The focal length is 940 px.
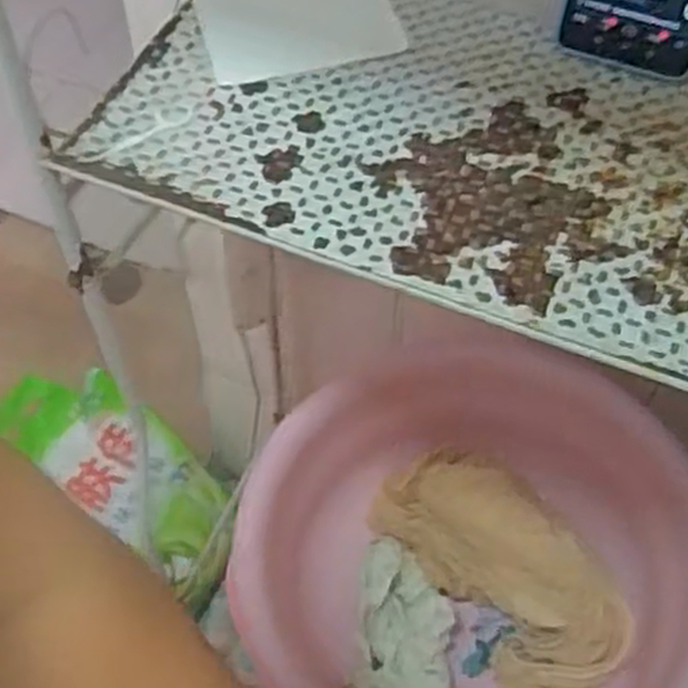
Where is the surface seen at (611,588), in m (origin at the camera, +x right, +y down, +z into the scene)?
(0.213, 0.195, 0.742)

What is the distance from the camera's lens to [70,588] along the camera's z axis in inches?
11.30

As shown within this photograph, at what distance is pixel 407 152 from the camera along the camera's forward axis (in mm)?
518

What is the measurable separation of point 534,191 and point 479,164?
3.5 centimetres

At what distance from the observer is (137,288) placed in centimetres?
155.6

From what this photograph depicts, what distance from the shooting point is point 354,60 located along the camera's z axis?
55.6 centimetres

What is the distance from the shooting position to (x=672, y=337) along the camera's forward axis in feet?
1.454

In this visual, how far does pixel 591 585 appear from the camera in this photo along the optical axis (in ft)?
2.453

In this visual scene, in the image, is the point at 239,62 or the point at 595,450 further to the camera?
the point at 595,450

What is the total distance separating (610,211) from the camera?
0.486 m

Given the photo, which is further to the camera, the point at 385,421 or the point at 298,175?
the point at 385,421

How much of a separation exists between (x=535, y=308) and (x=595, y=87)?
161 millimetres

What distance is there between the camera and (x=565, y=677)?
0.743 metres

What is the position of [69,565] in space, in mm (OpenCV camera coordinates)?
(-85, 69, 287)

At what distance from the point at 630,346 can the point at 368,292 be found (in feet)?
1.780

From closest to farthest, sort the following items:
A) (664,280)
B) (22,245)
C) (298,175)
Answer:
(664,280)
(298,175)
(22,245)

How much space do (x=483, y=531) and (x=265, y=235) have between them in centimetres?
39.9

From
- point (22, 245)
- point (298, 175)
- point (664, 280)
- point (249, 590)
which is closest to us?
point (664, 280)

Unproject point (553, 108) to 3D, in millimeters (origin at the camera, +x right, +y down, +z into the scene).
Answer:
(116, -130, 532)

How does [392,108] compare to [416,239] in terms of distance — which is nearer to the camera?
[416,239]

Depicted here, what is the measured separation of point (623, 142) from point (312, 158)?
0.549 feet

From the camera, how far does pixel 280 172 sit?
51.2cm

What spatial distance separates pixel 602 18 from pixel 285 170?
197 millimetres
